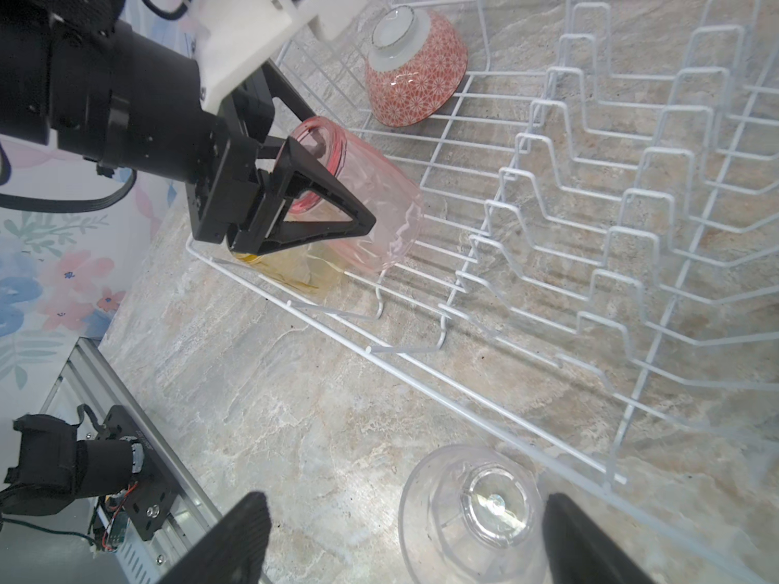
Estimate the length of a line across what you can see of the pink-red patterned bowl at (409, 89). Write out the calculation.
Real span ≈ 9.7 cm
Edge pixels: (367, 61), (463, 77)
Apparent span = √((463 − 367)² + (77 − 61)²) = 97 px
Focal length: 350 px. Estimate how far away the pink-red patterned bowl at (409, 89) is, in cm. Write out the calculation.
Distance from the camera = focal length × real span / apparent span = 350 × 9.7 / 97 = 35.0 cm
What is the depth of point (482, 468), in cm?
27.8
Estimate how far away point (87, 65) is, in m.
0.145
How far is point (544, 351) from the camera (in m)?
0.281
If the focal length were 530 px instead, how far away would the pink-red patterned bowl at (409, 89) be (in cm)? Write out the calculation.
Distance from the camera = focal length × real span / apparent span = 530 × 9.7 / 97 = 53.0 cm
